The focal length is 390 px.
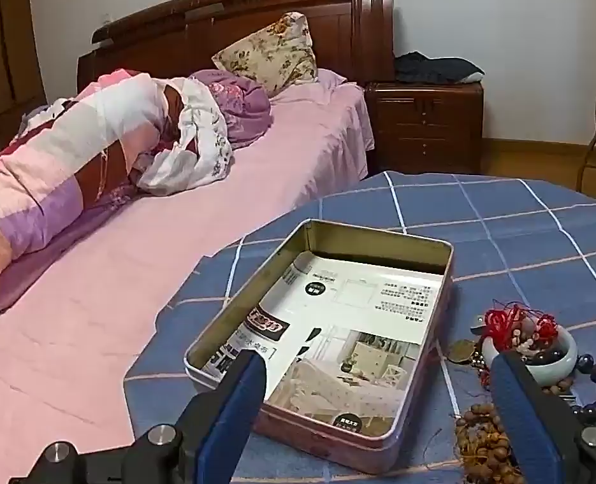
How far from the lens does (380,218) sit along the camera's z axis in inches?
17.30

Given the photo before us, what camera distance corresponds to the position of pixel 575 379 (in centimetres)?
22.4

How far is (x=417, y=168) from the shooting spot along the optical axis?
1760 millimetres

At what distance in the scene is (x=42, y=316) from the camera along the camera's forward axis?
2.100 feet

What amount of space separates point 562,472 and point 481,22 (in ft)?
6.971

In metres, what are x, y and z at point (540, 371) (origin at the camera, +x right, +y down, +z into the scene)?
(0.153, 0.085, 0.208)

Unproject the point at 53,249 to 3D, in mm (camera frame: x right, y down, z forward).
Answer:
(-584, 12, 797)

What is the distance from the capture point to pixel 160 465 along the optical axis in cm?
6.7

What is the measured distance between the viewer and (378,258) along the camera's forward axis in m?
0.367

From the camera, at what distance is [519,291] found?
0.313m

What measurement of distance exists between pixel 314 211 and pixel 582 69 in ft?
6.639

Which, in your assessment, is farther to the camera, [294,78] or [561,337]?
[294,78]

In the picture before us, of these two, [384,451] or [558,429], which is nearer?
[558,429]

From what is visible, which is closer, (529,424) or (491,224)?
(529,424)

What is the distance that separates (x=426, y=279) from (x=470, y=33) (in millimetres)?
1876

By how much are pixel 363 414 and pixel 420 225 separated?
239 mm

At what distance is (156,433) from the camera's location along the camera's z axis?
7.6 centimetres

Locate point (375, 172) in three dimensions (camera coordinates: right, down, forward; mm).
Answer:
(365, -334, 1844)

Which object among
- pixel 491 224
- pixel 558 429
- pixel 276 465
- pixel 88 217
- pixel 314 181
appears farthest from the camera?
pixel 314 181

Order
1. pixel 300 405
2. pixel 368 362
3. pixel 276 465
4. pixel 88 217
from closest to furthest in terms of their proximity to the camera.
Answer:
pixel 276 465 < pixel 300 405 < pixel 368 362 < pixel 88 217

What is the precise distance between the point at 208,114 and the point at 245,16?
3.257ft

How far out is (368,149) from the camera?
5.507 feet

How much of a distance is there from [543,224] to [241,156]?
91.0cm
